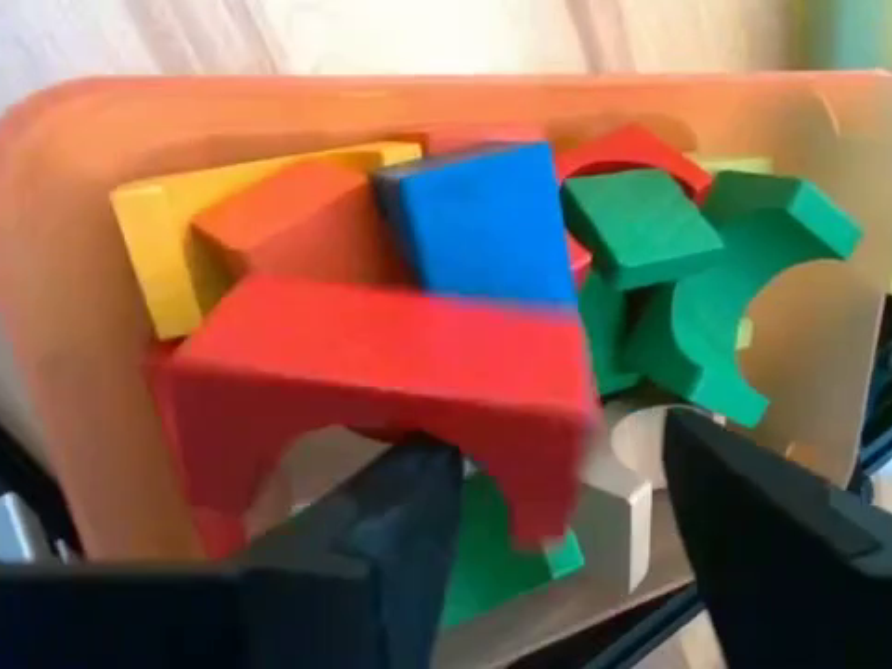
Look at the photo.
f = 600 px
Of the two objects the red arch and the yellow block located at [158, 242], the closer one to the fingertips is the red arch.
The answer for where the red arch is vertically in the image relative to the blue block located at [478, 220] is down.
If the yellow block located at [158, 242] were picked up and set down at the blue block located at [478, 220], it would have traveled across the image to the right.
